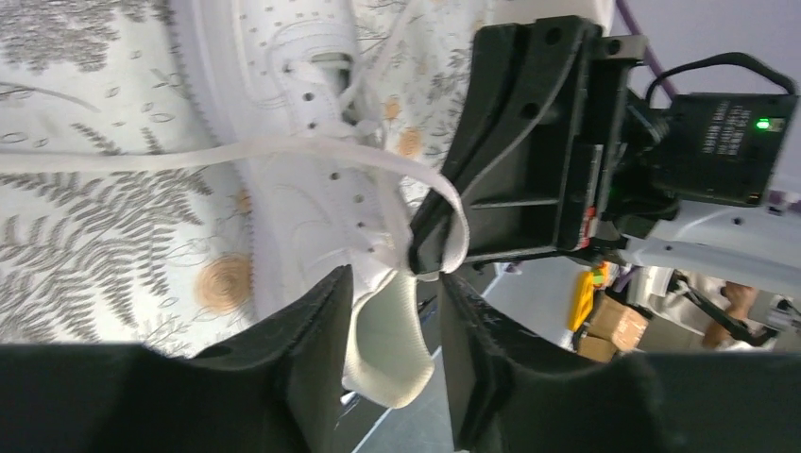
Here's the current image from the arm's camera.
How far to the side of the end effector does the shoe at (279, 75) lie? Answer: Something like 54 mm to the left.
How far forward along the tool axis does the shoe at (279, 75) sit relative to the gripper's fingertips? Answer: 90 mm in the pointing direction.
